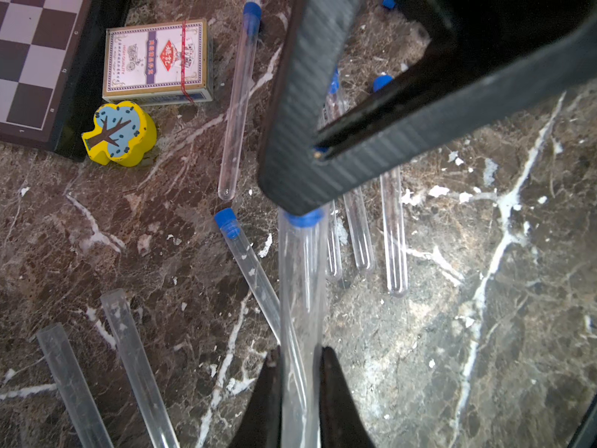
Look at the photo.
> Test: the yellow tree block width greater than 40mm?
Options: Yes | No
Yes
